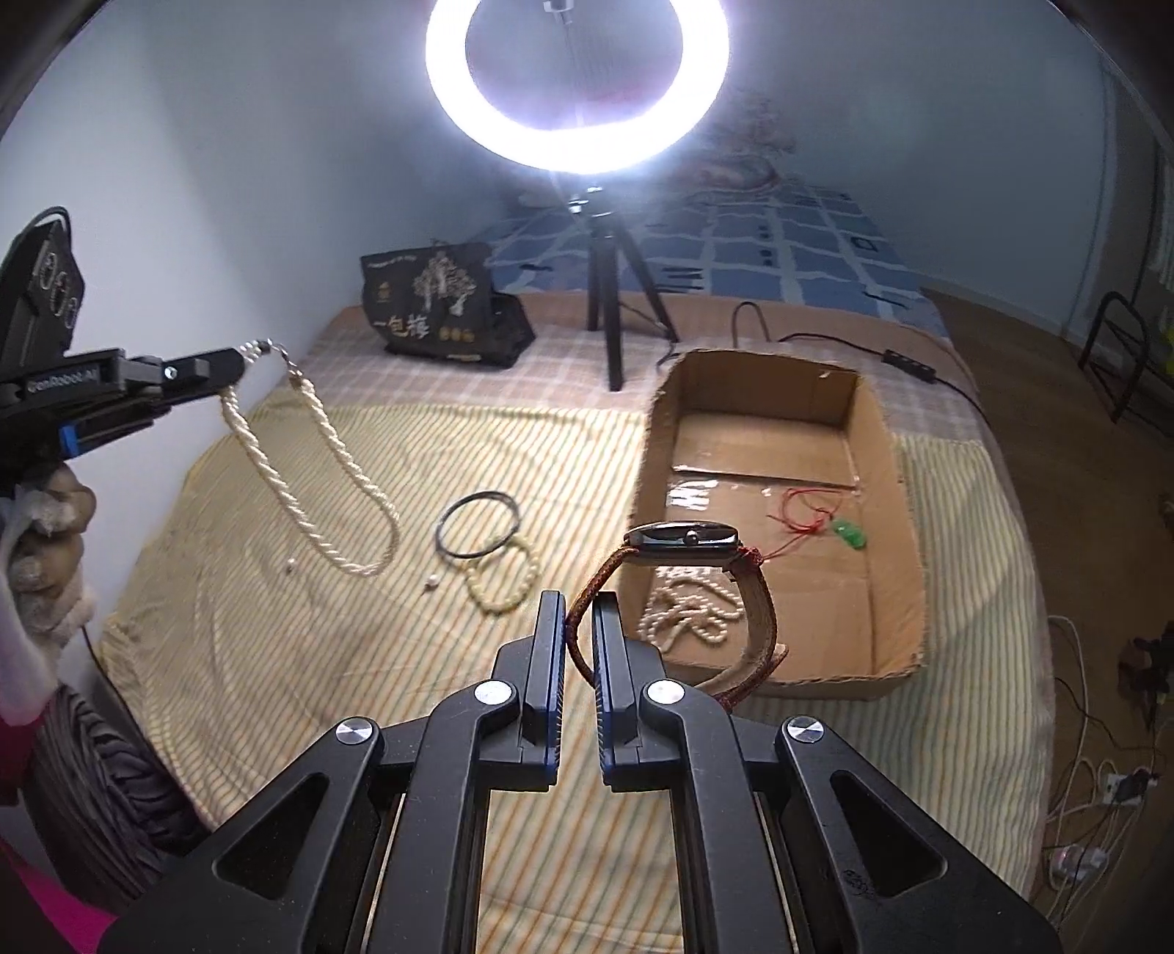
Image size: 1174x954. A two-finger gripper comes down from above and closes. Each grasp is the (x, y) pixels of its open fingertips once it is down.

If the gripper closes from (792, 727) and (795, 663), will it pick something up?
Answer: Yes

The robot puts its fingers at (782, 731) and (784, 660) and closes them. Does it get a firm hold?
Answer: Yes

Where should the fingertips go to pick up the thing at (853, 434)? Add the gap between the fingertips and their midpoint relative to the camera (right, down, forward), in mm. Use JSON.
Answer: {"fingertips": [[625, 488], [671, 492]], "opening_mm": 32, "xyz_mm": [48, 2, 307]}

